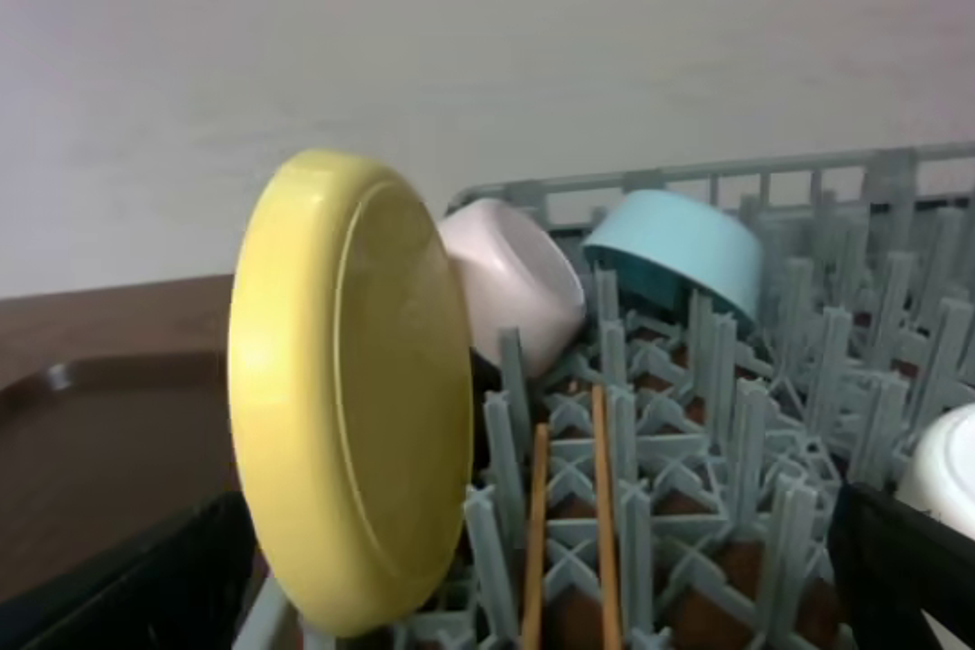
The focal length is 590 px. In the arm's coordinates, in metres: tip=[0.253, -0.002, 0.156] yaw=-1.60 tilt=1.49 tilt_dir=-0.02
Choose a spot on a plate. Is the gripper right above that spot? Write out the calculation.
Plate: pixel (347, 390)
Where the gripper would land: below the image
Gap right in the image ≈ -0.054 m
Gap up in the image ≈ 0.070 m
Image right, in the arm's axes = (cos(yaw), sin(yaw)) = (cos(-1.60), sin(-1.60)) = (-0.029, -1.000)
Image up, in the arm's axes = (-sin(yaw), cos(yaw)) = (1.000, -0.029)
Move = gap right · image right + gap up · image up = -0.054 · (-0.029, -1.000) + 0.070 · (1.000, -0.029) = (0.072, 0.052) m
New position = tip + move = (0.253, -0.002) + (0.072, 0.052) = (0.325, 0.050) m
Distance to move = √(0.072² + 0.052²) = 0.089 m
Lined up (within 0.02 m)? 0.089 ≥ 0.02, so no
